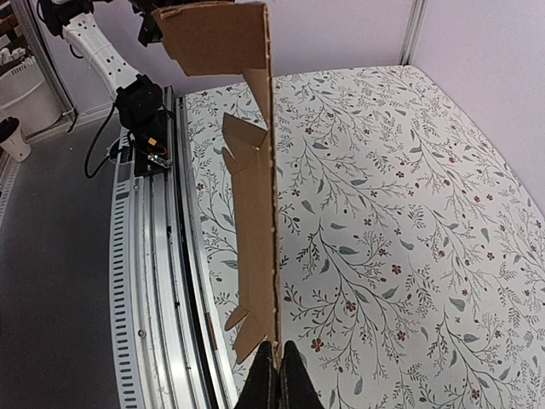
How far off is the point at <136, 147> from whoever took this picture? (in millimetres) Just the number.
533
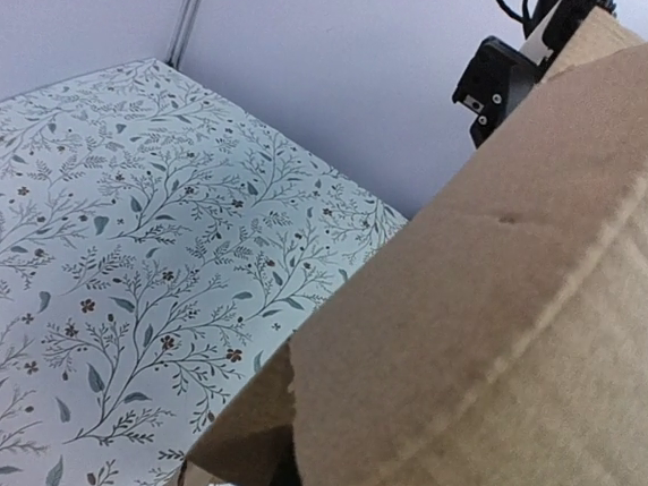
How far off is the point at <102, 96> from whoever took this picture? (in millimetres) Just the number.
603
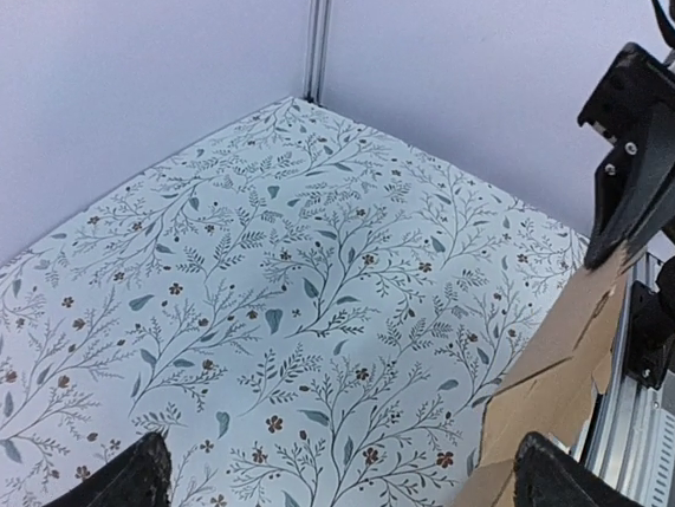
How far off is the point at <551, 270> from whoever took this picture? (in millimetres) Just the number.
546
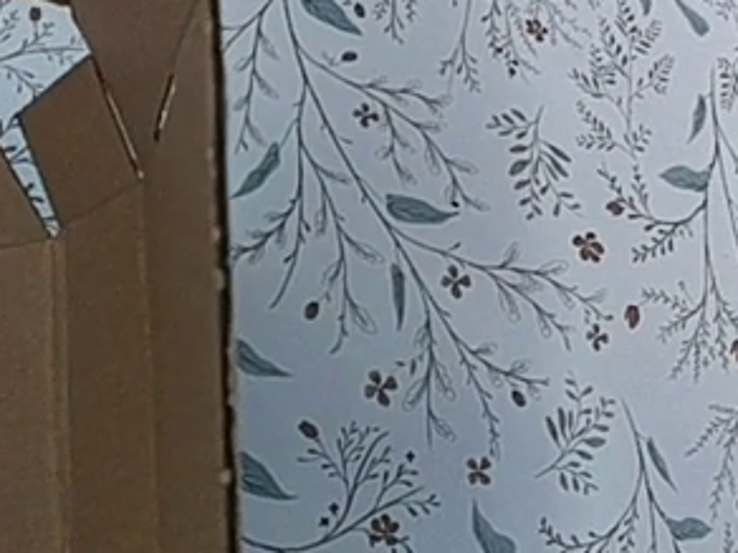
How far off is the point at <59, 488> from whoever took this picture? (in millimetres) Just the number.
220
